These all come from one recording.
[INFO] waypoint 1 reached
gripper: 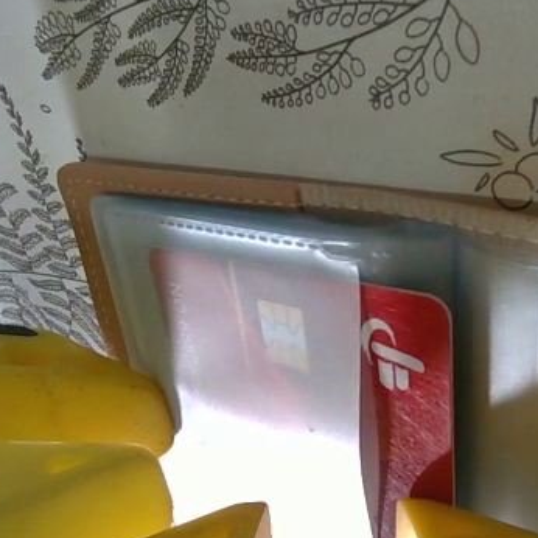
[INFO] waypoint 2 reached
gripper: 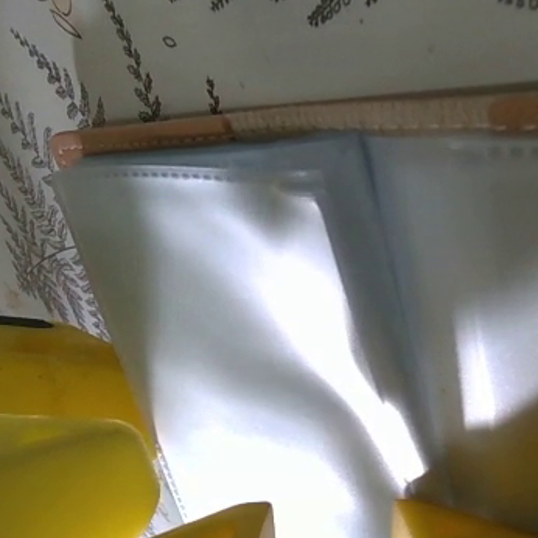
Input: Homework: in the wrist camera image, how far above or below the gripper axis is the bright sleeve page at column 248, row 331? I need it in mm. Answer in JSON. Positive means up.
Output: {"up_mm": 28}
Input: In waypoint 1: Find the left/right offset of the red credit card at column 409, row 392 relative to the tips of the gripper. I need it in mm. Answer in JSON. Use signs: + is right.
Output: {"right_mm": 10}
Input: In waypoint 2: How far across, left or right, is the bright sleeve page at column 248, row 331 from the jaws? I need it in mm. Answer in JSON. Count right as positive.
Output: {"right_mm": -13}
